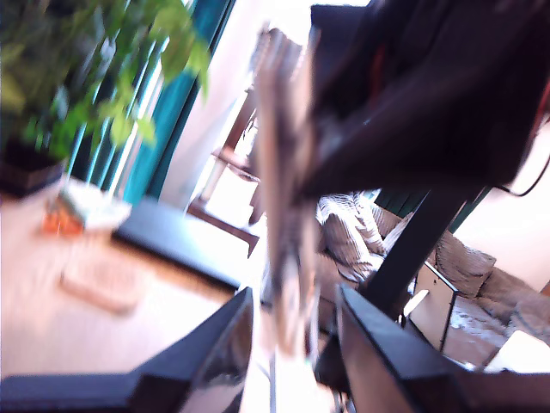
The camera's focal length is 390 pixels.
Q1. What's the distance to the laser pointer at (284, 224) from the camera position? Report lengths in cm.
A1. About 10.0 cm.

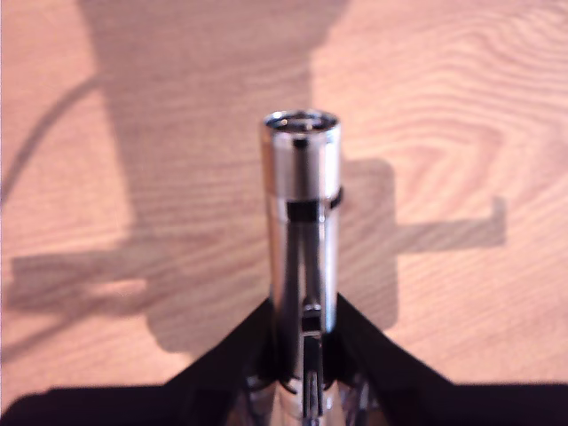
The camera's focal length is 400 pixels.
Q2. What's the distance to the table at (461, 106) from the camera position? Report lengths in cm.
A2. About 15.3 cm.

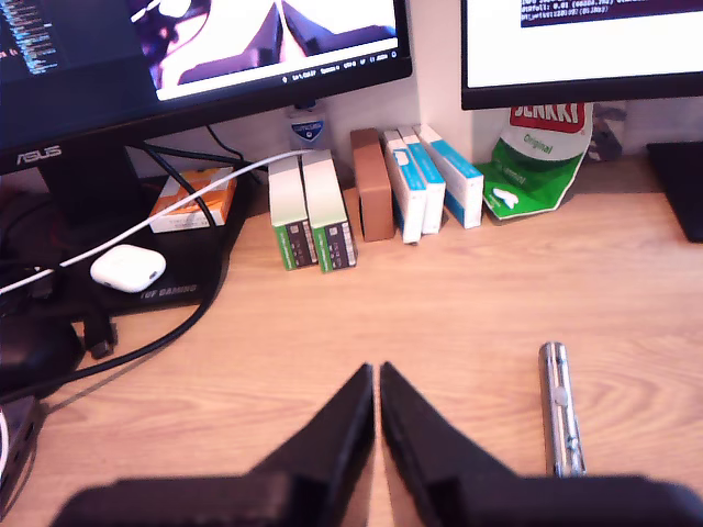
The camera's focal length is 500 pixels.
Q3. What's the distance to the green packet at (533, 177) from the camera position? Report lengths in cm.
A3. About 49.8 cm.

